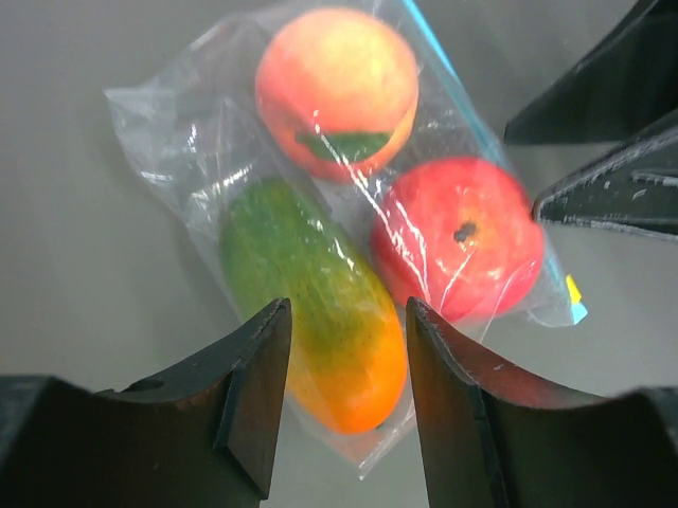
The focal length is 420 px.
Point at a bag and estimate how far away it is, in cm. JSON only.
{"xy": [316, 145], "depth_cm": 16.9}
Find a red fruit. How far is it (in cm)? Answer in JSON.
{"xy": [458, 240], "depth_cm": 16.4}
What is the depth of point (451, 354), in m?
0.092
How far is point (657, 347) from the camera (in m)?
0.268
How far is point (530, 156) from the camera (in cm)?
26.1
